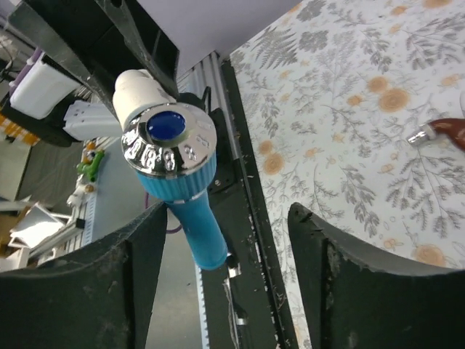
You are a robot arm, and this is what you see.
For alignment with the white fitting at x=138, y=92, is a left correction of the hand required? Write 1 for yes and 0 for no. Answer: 1
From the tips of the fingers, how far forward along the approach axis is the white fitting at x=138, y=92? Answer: 77 millimeters
